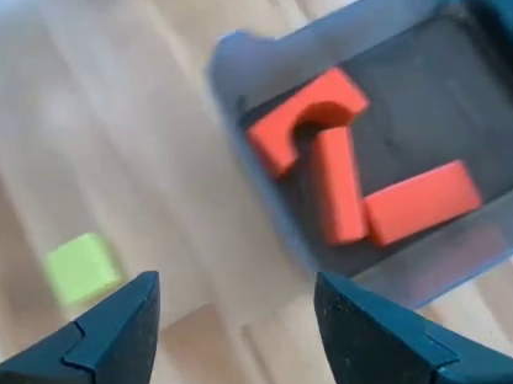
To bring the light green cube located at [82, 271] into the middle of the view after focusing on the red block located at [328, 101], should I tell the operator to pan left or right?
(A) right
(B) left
(B)
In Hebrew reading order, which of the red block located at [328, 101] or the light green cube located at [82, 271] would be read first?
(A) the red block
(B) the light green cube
(A)
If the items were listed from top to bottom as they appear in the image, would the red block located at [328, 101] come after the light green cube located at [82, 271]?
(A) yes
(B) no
(B)
